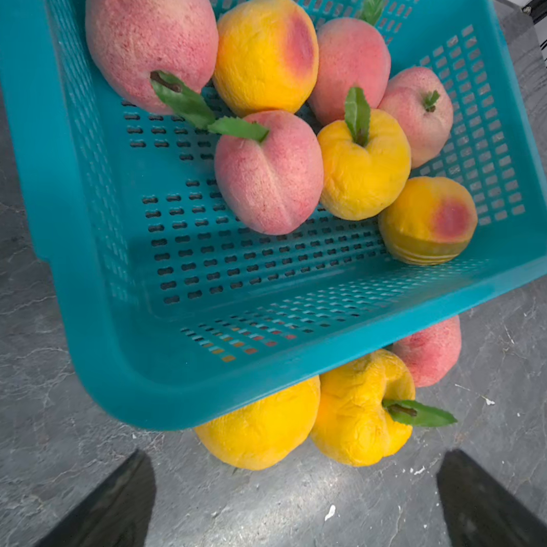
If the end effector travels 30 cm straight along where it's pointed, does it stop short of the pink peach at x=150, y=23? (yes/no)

no

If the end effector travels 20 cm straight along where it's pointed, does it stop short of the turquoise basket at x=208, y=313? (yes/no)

no

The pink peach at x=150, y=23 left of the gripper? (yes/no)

yes

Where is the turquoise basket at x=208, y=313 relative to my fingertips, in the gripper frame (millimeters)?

left 58 mm, down 39 mm, forward 131 mm

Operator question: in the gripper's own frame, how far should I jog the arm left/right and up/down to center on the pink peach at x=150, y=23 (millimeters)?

left 73 mm, up 115 mm

